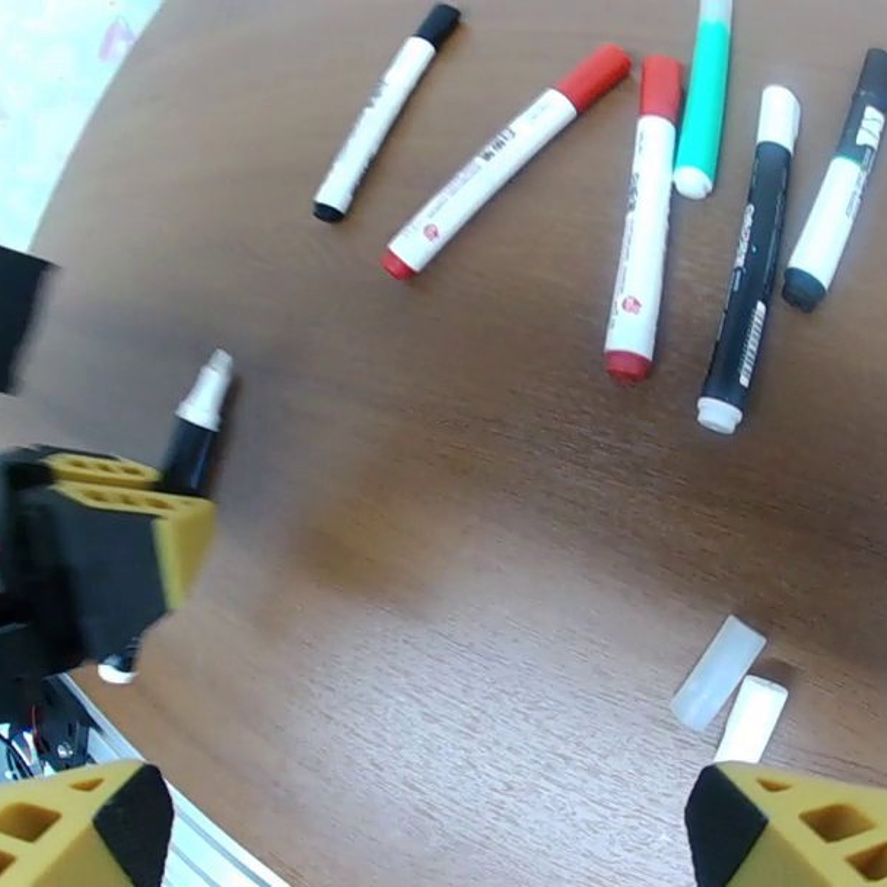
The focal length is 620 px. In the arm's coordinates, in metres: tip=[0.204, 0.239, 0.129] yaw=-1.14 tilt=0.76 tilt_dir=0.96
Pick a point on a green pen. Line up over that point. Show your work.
Green pen: pixel (696, 161)
Spot straight below the gripper: (607, 683)
Offset right in the picture ≈ 0.053 m
Offset up in the picture ≈ 0.180 m
Picture right, in the arm's axes = (cos(yaw), sin(yaw)) = (cos(-1.14), sin(-1.14)) = (0.418, -0.909)
Picture up, in the arm's axes = (-sin(yaw), cos(yaw)) = (0.909, 0.418)
Move = offset right · picture right + offset up · picture up = 0.053 · (0.418, -0.909) + 0.180 · (0.909, 0.418) = (0.186, 0.027) m
Target = tip + move = (0.204, 0.239) + (0.186, 0.027) = (0.390, 0.266) m
Distance to move = √(0.186² + 0.027²) = 0.188 m
Lined up already (within 0.02 m)? 0.188 ≥ 0.02, so no
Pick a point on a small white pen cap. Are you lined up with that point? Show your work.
Small white pen cap: pixel (737, 645)
Spot straight below the gripper: (607, 683)
Offset right in the picture ≈ 0.045 m
Offset up in the picture ≈ 0.012 m
Picture right, in the arm's axes = (cos(yaw), sin(yaw)) = (cos(-1.14), sin(-1.14)) = (0.418, -0.909)
Picture up, in the arm's axes = (-sin(yaw), cos(yaw)) = (0.909, 0.418)
Move = offset right · picture right + offset up · picture up = 0.045 · (0.418, -0.909) + 0.012 · (0.909, 0.418) = (0.030, -0.036) m
Target = tip + move = (0.204, 0.239) + (0.030, -0.036) = (0.234, 0.203) m
Distance to move = √(0.030² + (-0.036)²) = 0.047 m
Lined up (within 0.02 m)? 0.047 ≥ 0.02, so no
